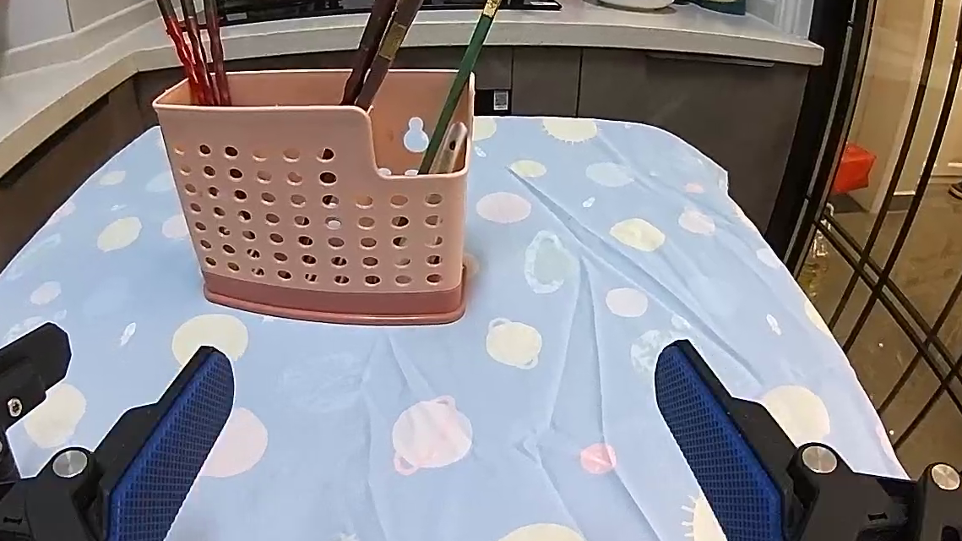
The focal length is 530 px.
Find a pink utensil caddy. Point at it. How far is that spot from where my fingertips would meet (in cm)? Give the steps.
Where the fingertips would meet: pixel (450, 351), depth: about 12.9 cm
Pink utensil caddy: pixel (321, 213), depth: about 28.9 cm
Forward = object depth - fingertip depth = 28.9 - 12.9 = 16.0 cm
Right of the fingertips: about -7.1 cm
Down from the fingertips: about -3.2 cm
Distance = sqrt(forward^2 + right^2 + down^2) = sqrt(16.0^2 + (-7.1)^2 + (-3.2)^2) = 17.8 cm
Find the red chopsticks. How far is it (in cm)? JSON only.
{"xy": [190, 35], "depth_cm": 30.4}
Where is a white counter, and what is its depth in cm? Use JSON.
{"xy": [654, 27], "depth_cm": 82.1}
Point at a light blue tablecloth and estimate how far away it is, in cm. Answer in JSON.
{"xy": [443, 450], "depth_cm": 24.8}
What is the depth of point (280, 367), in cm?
29.2
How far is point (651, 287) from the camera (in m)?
0.352
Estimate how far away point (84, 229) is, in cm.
41.0
